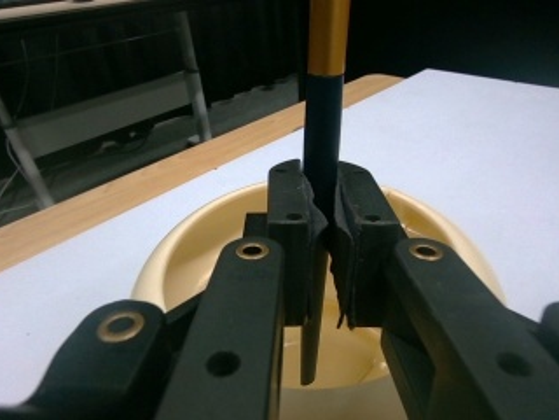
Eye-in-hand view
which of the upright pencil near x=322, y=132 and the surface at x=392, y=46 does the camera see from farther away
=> surface at x=392, y=46
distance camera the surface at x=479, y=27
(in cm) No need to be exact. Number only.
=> 83
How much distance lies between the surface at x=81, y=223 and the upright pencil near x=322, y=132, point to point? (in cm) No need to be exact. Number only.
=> 30
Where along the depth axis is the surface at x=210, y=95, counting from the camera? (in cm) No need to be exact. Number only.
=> 229
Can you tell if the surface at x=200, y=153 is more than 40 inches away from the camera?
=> No
